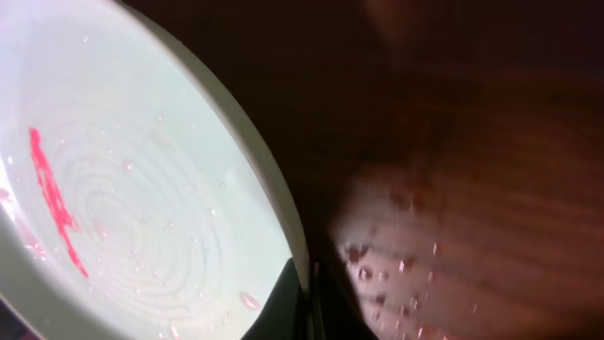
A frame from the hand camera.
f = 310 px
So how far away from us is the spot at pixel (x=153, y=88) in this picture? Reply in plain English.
I'd say 12 centimetres.
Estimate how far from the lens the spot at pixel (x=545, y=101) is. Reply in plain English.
It's roughly 10 centimetres from the lens.
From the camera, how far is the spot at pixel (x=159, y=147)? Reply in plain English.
12 centimetres.
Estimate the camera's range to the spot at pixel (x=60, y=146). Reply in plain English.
Around 14 centimetres.
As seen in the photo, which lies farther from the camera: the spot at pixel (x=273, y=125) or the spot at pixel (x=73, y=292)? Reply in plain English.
I'd go with the spot at pixel (x=73, y=292).
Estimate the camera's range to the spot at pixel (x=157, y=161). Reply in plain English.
Roughly 12 centimetres.
